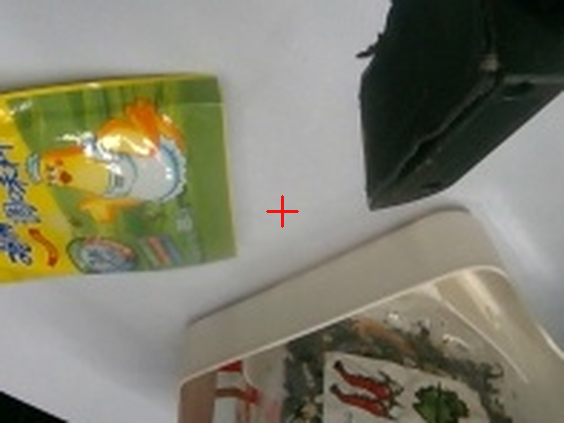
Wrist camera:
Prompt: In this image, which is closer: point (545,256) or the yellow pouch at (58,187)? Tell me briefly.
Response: The nearer one is the yellow pouch at (58,187).

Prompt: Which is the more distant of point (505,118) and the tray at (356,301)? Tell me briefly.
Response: The tray at (356,301) is further away.

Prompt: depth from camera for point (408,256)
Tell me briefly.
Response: The depth is 14.4 inches.

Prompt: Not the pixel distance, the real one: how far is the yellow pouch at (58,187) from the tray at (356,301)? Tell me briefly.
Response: I get 7.0 inches.

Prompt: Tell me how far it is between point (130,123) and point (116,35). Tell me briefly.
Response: Just about 1.6 inches.

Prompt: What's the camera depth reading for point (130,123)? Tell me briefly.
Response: That's 11.1 inches.

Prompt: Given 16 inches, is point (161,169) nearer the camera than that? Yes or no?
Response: Yes.

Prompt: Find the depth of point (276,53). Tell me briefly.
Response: 11.3 inches.

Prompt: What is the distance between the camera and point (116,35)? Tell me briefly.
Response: Estimated at 10.6 inches.

